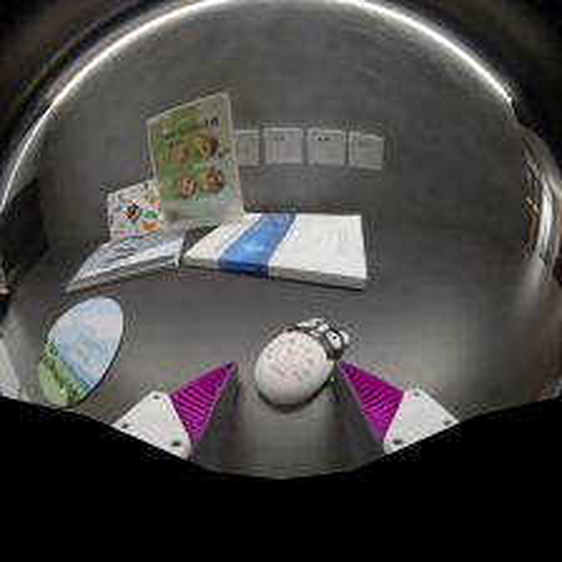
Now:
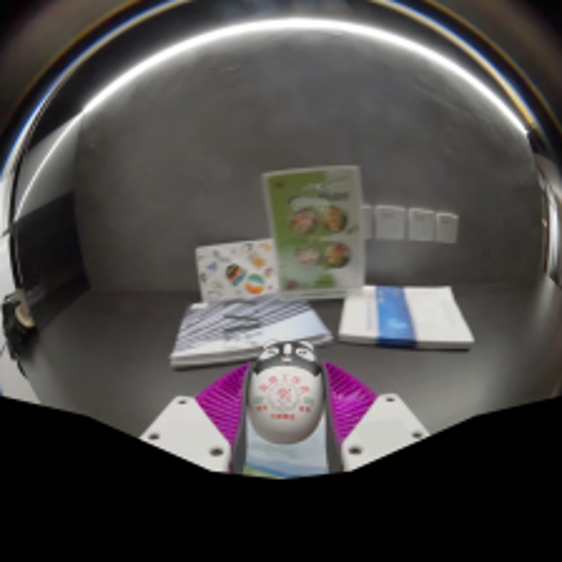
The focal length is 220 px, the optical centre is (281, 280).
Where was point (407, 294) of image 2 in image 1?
[296, 221]
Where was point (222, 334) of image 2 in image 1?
[103, 264]
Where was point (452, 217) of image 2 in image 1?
[374, 139]
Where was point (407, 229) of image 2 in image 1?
[306, 151]
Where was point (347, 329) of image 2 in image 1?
[193, 252]
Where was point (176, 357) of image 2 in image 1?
[68, 284]
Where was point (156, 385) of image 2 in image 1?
[55, 307]
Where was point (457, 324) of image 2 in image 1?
[349, 256]
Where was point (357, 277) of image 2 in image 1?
[235, 202]
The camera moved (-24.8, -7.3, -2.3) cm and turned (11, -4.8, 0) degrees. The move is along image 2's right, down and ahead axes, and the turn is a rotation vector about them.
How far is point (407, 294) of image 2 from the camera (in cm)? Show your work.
Same point in image 1: (296, 221)
Lens distortion: too large to triangulate
Depth ≈ 48.9 cm
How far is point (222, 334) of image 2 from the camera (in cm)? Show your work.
Same point in image 1: (103, 264)
Lens distortion: too large to triangulate
Depth ≈ 42.4 cm
